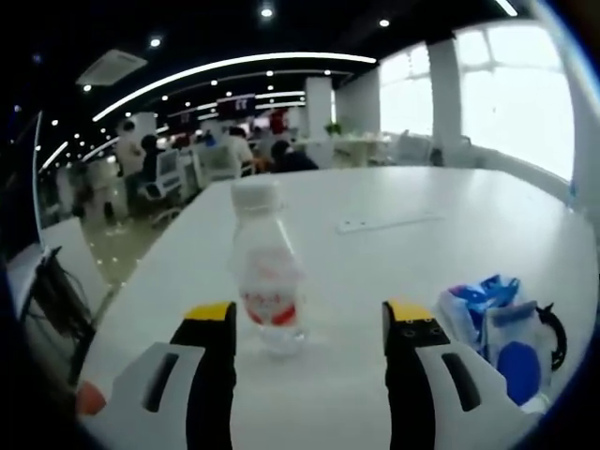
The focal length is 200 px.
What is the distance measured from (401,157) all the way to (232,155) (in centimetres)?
211.2

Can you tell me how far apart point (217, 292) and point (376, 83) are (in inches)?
204.69

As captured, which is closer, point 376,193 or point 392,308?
point 392,308

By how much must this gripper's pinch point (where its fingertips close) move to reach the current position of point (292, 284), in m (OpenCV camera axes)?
(-0.008, -0.007, 0.005)

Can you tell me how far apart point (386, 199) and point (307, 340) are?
1.577 ft

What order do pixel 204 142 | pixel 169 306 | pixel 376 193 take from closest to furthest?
pixel 169 306 < pixel 376 193 < pixel 204 142

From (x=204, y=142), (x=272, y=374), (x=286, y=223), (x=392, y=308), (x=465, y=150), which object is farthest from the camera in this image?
(x=204, y=142)

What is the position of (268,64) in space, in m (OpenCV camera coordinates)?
(-0.974, -3.814, 3.709)

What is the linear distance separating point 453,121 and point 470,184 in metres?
2.28

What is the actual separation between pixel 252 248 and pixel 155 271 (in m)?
0.33

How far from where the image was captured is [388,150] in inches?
101.29

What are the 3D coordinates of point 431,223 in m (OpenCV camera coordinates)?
(0.295, 0.009, 0.411)

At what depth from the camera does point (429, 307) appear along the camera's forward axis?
207 mm

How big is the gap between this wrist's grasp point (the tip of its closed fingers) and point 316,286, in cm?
15.2

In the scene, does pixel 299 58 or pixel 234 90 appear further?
pixel 234 90

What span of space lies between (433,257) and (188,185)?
3481mm

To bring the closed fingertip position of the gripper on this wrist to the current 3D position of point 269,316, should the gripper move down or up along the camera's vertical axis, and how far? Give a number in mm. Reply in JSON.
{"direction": "down", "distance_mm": 22}

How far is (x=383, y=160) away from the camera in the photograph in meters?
2.48

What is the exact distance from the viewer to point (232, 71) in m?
3.65

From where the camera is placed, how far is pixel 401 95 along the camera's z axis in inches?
121.54

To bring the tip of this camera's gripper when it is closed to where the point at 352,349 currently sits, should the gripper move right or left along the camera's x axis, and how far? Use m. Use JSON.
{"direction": "right", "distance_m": 0.050}

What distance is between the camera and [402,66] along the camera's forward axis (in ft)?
8.94

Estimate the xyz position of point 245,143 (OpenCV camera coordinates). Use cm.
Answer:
(-77.5, -93.3, 223.4)

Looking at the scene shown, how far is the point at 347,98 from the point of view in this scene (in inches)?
208.26

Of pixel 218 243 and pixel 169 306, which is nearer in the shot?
pixel 169 306

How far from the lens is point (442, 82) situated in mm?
1988

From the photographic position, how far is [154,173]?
184.1cm
